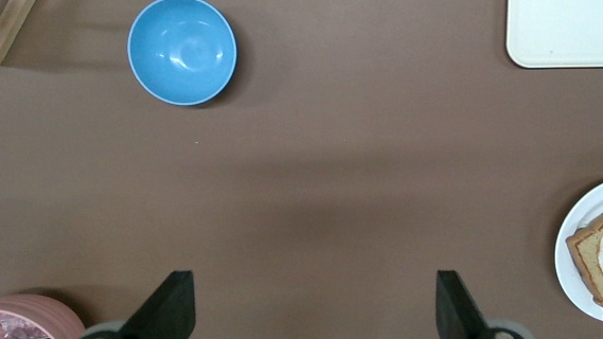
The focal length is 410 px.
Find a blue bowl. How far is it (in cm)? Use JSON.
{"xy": [182, 53], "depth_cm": 54.1}
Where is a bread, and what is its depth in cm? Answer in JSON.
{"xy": [585, 242], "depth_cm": 55.4}
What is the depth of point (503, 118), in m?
0.571
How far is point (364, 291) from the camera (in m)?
0.601
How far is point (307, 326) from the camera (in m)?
0.607
